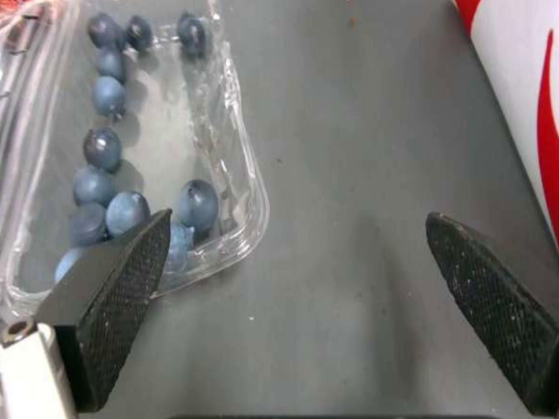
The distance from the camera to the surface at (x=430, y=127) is 19.6cm.
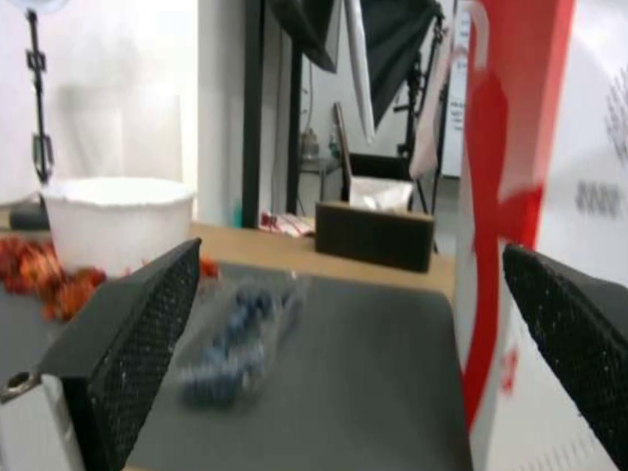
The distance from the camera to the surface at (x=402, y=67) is 131.1cm.
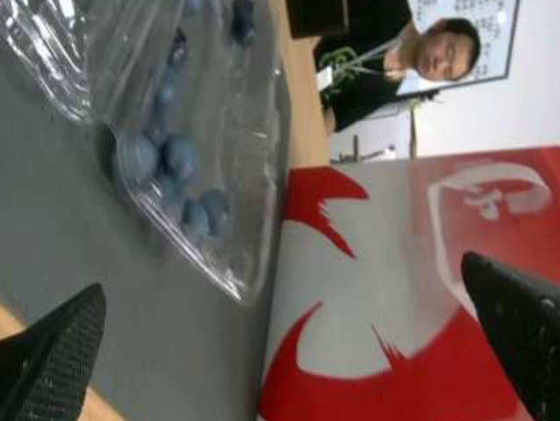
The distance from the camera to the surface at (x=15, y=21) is 13.6cm.
